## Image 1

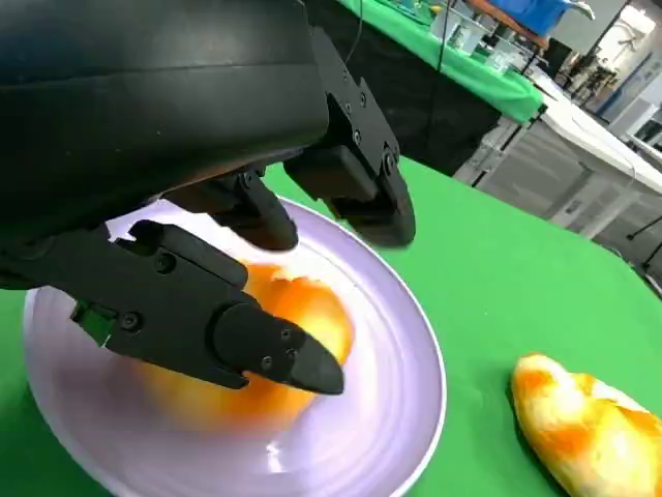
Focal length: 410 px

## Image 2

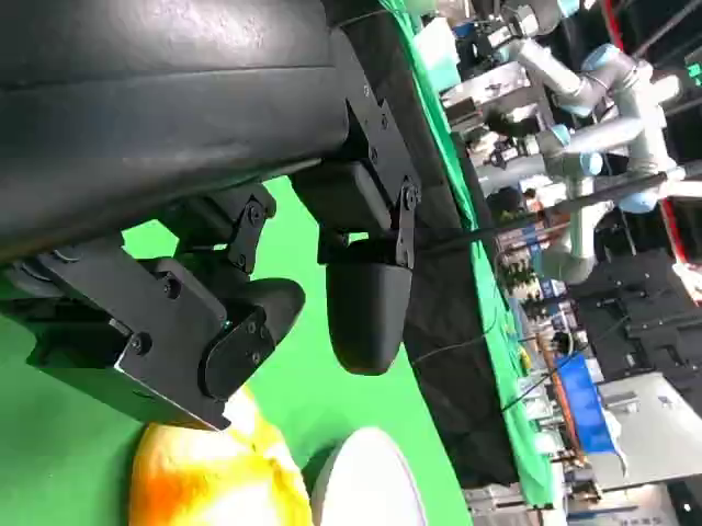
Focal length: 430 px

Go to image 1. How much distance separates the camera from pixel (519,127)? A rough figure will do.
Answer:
94 centimeters
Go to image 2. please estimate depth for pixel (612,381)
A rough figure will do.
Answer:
171 centimeters
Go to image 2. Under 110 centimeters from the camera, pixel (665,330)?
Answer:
No
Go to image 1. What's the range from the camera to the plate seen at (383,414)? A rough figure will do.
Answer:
21 centimeters
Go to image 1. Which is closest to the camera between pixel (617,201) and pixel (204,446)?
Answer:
Pixel (204,446)
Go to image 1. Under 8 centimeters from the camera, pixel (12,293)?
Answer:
No
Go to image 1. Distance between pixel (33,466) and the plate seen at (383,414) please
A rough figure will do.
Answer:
15 centimeters
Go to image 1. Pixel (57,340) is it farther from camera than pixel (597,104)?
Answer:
No
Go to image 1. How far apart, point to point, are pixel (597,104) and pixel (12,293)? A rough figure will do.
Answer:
610 centimeters
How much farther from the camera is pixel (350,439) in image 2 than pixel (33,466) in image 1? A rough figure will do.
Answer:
16 centimeters
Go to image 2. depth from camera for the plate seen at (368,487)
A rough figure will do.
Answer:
34 centimeters
